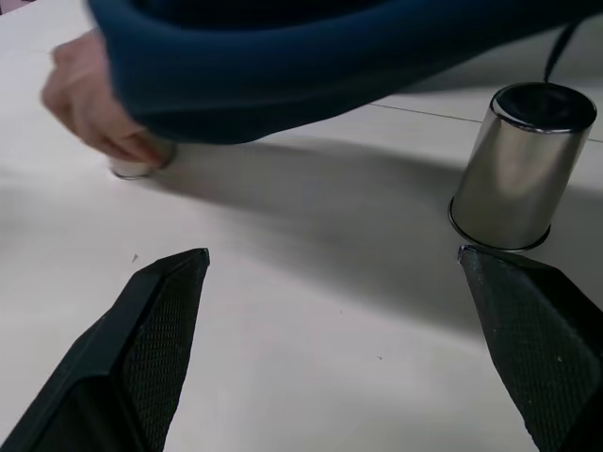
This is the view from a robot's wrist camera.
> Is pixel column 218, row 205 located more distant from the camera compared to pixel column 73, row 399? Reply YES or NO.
YES
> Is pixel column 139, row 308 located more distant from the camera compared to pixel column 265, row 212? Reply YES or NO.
NO
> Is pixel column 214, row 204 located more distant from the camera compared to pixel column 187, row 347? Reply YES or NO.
YES
